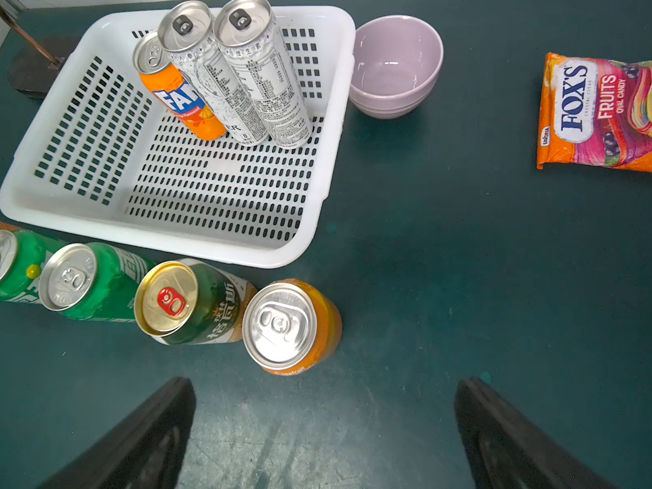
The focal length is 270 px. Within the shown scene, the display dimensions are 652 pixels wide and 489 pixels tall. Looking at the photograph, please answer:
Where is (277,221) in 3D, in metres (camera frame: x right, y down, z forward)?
(-0.061, -0.027, 0.345)

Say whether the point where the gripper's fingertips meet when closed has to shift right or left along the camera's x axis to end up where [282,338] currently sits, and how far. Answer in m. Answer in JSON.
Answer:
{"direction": "left", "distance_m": 0.028}

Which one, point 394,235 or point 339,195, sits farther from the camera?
point 339,195

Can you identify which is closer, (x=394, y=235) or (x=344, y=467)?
(x=344, y=467)

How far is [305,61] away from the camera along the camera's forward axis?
337 mm

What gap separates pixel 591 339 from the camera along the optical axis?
0.884 ft

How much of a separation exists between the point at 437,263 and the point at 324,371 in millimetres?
164

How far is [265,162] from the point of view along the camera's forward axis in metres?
0.379

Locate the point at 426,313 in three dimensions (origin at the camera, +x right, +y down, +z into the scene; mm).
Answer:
(106, 67, 295)

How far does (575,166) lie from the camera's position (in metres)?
0.318

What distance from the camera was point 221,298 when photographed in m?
0.233

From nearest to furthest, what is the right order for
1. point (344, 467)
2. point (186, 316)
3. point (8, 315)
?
point (186, 316)
point (344, 467)
point (8, 315)

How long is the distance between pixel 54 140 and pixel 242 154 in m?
0.217

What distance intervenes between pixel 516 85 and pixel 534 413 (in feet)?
1.162

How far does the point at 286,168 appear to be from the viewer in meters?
0.366

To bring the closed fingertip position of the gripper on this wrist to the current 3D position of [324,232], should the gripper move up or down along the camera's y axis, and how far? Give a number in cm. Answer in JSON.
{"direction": "up", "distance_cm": 6.3}

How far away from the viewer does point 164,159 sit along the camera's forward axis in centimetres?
40.1

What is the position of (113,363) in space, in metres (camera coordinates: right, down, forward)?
(-0.257, 0.134, 0.325)

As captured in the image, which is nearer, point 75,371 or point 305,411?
point 305,411

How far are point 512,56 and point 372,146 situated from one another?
0.730 feet

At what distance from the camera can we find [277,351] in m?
0.191

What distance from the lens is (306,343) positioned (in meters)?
0.189

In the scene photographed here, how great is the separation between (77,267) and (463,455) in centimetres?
37.9

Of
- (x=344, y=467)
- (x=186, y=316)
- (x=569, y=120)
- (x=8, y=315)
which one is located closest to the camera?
(x=186, y=316)

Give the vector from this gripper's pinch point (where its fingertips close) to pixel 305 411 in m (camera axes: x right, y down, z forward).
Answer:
(-0.019, 0.111, 0.187)

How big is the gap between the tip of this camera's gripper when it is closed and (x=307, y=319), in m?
0.097

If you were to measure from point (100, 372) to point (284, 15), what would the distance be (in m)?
0.442
